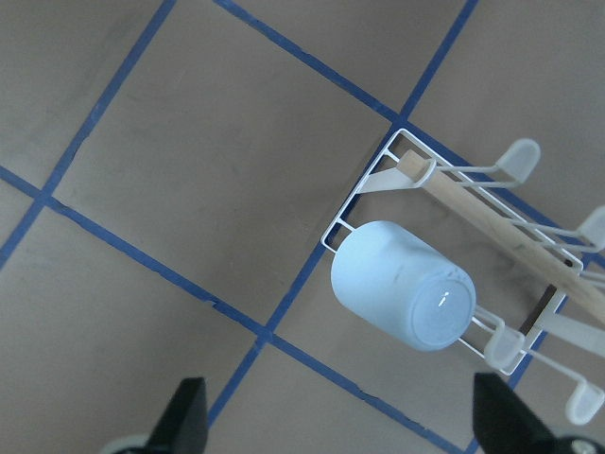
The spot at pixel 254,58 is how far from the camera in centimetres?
Its depth is about 40.8 cm.

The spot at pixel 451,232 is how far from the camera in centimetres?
Its depth is about 42.8 cm.

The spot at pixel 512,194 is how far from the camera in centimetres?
Its depth is about 43.2 cm.

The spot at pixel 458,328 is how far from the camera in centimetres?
Its depth is about 27.3 cm.

